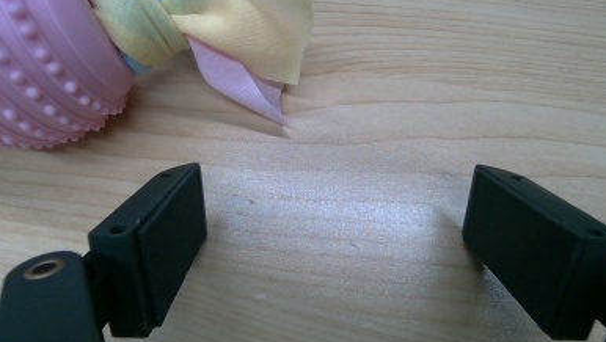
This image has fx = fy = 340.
Estimate depth: the surface at (193, 298). Use metres. -> 0.094 metres
Not the pixel distance, the real one: how far is the surface at (142, 179) from the surface at (193, 298)? Use metres. -> 0.043 metres
the depth at the surface at (204, 262)? Use metres. -> 0.098 metres
Does the surface at (545, 203) fall at a range of less than 0.096 metres from the camera? Return a boolean. -> true
How far away from the viewer does the surface at (371, 126) sit? Use metres. -> 0.119 metres
How long would a straight line from the surface at (545, 203) to the surface at (204, 262) be? Use metres. -> 0.085 metres
depth from camera for the surface at (390, 113)
Use metres. -> 0.121 metres
Please tell me the depth of the surface at (313, 173) as seen from the camera. Use metres. -> 0.111 metres
